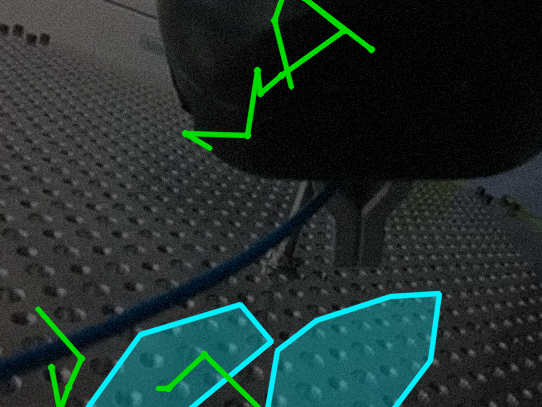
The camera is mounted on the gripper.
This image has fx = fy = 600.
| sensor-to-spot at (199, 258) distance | 26.2 centimeters |
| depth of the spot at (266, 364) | 19.8 centimeters |
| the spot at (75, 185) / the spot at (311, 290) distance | 12.6 centimeters |
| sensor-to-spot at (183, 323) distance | 20.8 centimeters |
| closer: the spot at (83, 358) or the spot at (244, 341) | The spot at (83, 358) |
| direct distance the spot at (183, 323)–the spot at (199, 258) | 5.7 centimeters |
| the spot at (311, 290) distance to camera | 27.0 centimeters |
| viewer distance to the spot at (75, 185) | 29.9 centimeters |
